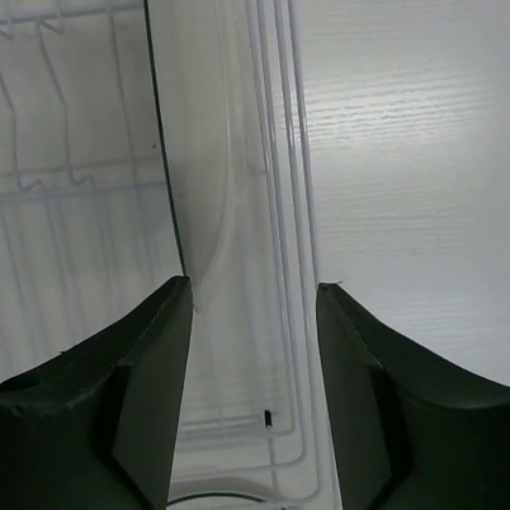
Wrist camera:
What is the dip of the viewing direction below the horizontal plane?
74°
